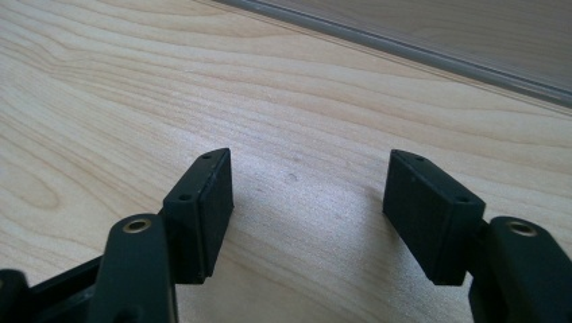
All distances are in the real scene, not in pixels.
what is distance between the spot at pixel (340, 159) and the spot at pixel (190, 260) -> about 7.3 centimeters
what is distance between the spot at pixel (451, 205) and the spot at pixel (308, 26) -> about 12.8 centimeters
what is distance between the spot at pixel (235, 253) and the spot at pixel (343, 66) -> about 10.1 centimeters
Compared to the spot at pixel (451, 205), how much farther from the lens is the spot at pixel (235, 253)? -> about 3.7 centimeters
